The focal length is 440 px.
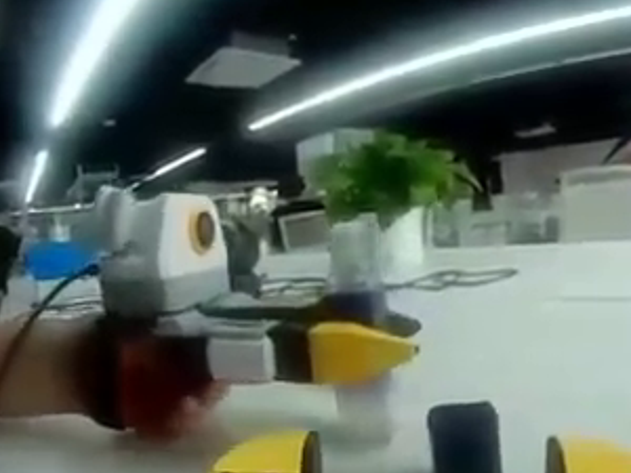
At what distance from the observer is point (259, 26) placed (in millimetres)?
3676

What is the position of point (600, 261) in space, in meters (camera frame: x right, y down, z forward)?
(0.484, 0.047, 0.654)

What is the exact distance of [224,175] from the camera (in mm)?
5640

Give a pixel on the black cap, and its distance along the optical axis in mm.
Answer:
(465, 450), 157 mm

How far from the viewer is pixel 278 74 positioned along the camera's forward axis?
4.422m

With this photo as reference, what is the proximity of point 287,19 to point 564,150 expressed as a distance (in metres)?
3.426

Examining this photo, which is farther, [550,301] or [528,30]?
[528,30]

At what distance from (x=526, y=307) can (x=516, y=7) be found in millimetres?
3729

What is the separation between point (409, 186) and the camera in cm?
92.4

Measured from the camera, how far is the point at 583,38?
139.66 inches

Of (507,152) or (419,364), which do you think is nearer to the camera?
(419,364)

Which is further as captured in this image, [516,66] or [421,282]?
[516,66]

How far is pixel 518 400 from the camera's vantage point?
237 mm

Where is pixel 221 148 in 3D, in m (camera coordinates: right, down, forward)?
(-1.247, -1.104, 5.634)

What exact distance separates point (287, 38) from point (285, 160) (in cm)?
178.7

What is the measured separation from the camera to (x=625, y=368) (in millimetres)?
234

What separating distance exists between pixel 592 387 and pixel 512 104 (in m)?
5.328

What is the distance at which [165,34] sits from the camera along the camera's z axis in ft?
11.940
